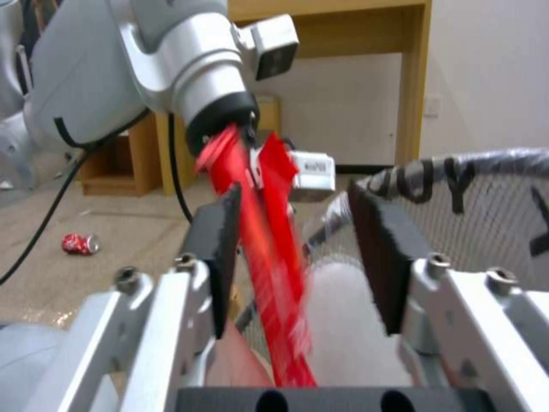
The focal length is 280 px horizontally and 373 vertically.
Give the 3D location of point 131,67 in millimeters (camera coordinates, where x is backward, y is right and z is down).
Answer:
(-236, -122, -89)

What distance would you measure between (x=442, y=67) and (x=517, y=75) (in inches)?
15.73

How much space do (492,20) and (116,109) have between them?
2009mm

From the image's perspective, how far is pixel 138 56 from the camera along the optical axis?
0.234 meters

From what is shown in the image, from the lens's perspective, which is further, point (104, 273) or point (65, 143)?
point (104, 273)

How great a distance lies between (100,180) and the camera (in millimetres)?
1734

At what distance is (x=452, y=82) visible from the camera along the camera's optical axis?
1671mm

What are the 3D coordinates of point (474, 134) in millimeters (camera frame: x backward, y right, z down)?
(-1705, 1233, -334)

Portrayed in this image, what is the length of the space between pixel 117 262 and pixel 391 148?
1618mm

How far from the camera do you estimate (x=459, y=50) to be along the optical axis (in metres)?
1.626

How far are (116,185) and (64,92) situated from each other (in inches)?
61.82

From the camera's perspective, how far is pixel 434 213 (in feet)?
0.543

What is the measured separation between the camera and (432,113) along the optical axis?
173.0 centimetres

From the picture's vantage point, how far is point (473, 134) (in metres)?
1.708

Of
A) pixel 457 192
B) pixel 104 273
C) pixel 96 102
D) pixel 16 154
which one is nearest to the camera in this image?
pixel 457 192

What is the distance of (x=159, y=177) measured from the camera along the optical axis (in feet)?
5.939

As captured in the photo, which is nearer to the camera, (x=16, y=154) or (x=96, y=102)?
(x=96, y=102)
